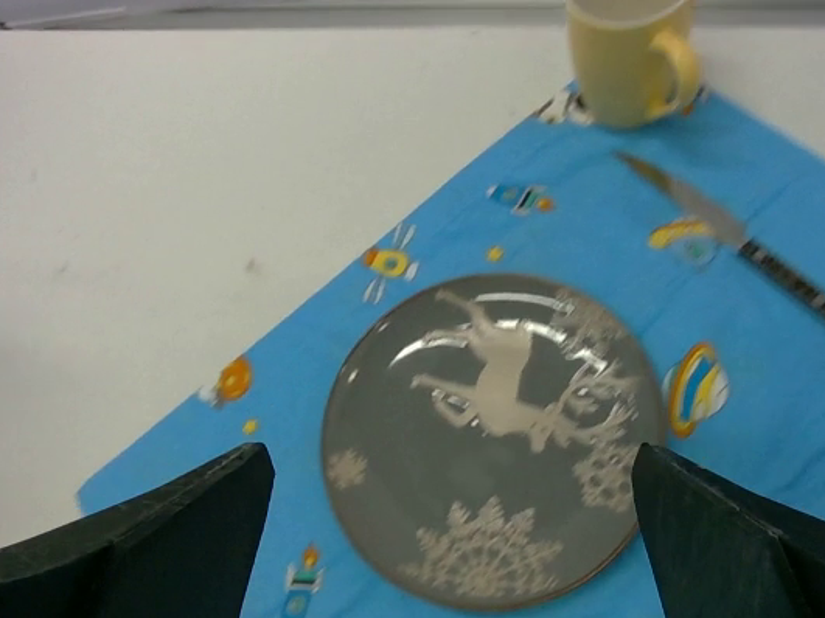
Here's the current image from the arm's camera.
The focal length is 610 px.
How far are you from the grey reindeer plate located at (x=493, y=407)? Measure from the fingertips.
243 mm

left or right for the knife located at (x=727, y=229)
right

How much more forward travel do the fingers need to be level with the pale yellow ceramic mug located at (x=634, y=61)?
318 mm

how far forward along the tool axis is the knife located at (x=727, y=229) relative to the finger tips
254 mm

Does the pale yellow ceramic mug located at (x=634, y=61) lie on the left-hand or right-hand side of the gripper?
right

